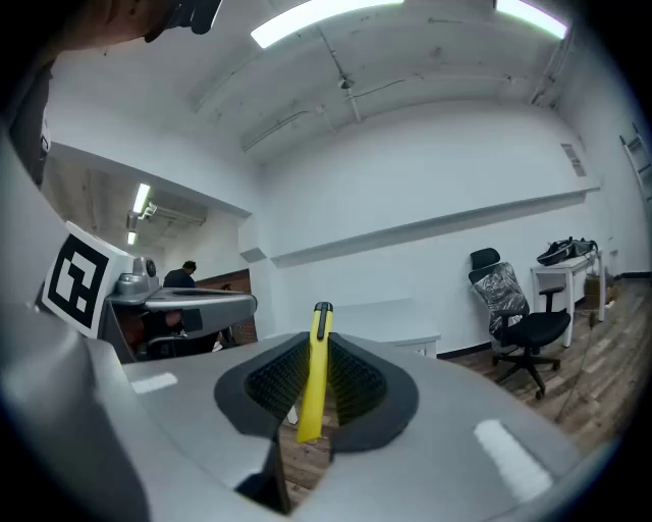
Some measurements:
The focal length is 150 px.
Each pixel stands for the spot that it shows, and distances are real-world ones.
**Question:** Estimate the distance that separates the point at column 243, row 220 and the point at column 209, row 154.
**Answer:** 1.01 meters.

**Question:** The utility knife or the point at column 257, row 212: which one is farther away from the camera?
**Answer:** The point at column 257, row 212.

